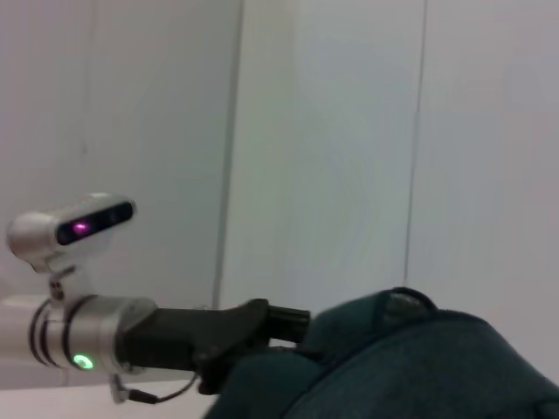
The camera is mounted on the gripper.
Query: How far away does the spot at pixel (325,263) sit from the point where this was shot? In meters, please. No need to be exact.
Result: Maybe 0.81 meters.
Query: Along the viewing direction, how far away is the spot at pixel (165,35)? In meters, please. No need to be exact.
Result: Somewhere near 1.11 meters.
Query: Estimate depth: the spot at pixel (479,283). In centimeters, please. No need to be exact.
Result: Estimated at 55 centimeters.
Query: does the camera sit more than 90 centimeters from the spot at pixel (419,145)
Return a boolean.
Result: false
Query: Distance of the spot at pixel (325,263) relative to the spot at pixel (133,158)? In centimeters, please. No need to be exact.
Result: I'd say 51 centimeters.
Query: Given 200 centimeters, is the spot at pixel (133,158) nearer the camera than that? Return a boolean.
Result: true
